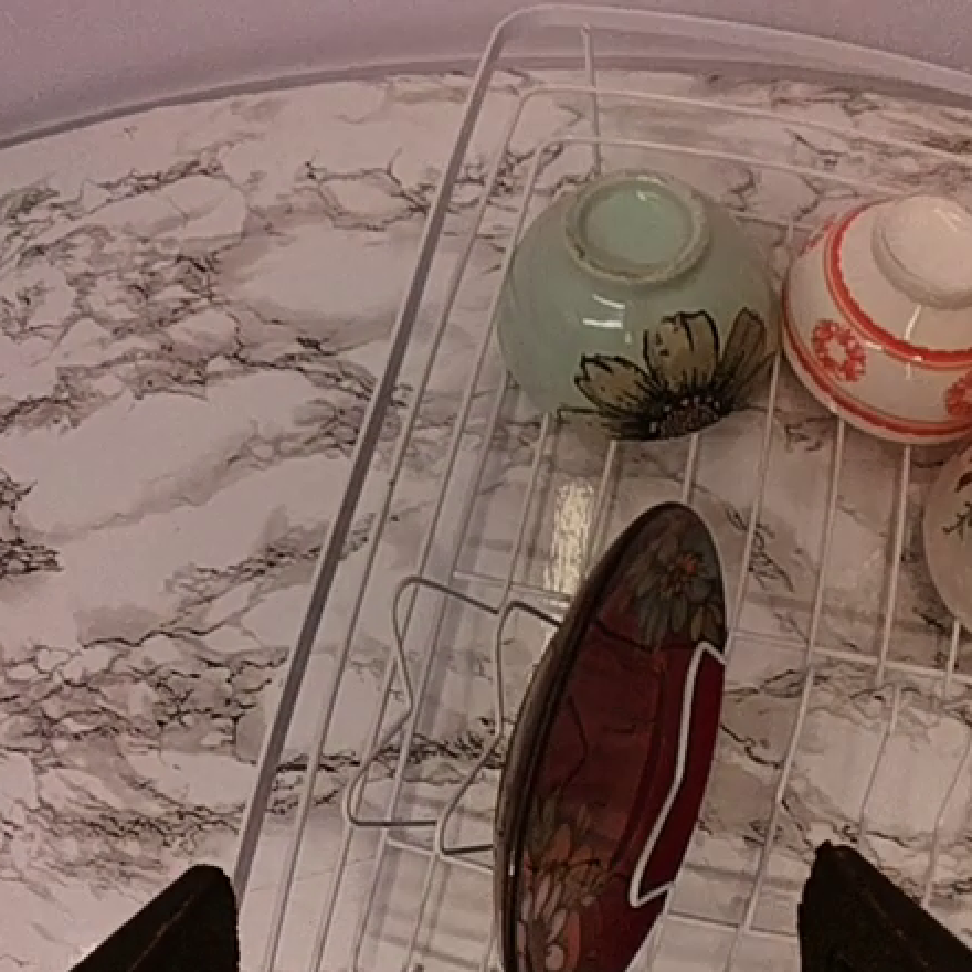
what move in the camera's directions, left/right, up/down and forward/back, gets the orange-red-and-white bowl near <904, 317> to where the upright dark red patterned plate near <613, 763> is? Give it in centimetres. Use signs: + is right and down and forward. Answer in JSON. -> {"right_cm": -11.7, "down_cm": 14.0, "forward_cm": -4.8}
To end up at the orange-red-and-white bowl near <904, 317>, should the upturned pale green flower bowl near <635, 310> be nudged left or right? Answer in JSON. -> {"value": "right"}
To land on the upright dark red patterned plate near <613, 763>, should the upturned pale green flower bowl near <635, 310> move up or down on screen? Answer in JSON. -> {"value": "down"}
